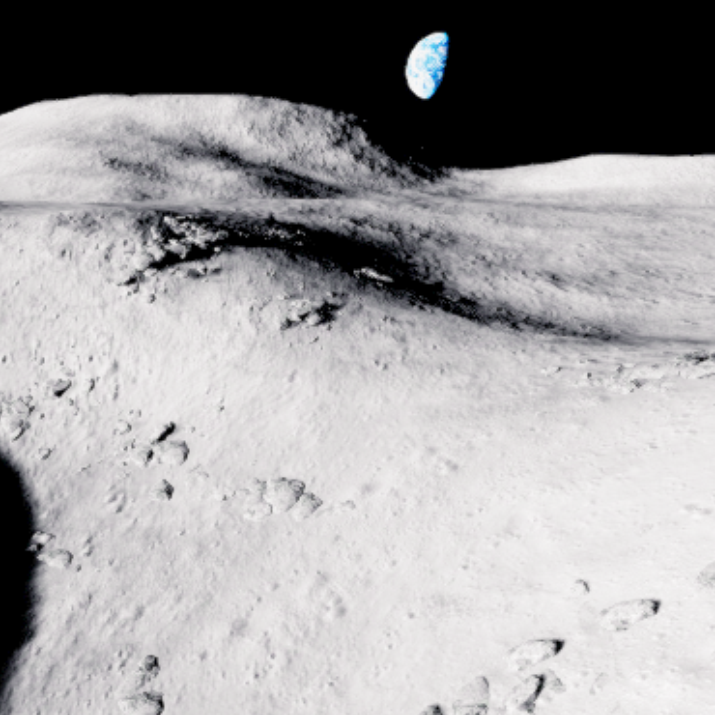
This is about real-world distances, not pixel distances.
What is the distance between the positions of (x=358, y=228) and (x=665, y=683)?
7514cm

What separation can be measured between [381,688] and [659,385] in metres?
16.4

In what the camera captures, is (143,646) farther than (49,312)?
No

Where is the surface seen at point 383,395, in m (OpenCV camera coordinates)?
(1.46, 2.19, 33.97)

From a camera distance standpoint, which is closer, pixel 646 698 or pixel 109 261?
pixel 646 698

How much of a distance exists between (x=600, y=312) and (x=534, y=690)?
148ft

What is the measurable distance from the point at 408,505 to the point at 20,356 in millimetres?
30991

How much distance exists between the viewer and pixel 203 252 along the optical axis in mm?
50655

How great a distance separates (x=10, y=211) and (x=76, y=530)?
147ft

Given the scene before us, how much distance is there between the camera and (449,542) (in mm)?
19985

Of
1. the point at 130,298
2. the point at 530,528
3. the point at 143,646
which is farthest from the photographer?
the point at 130,298

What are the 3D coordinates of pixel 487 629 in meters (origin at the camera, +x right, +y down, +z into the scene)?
(3.36, 7.00, 15.06)

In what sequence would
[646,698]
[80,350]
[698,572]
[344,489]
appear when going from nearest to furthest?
[646,698] → [698,572] → [344,489] → [80,350]

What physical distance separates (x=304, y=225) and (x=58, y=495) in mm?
50225

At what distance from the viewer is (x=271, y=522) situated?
26.2m

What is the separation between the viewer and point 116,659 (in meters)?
20.5

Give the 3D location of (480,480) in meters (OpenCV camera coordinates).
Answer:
(4.69, 4.73, 23.02)

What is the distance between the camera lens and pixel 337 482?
90.8ft

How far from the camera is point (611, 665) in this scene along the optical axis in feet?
38.5

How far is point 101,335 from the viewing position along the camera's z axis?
4315cm

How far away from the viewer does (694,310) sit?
2034 inches

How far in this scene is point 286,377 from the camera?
38.2 m

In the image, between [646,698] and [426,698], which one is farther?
[426,698]
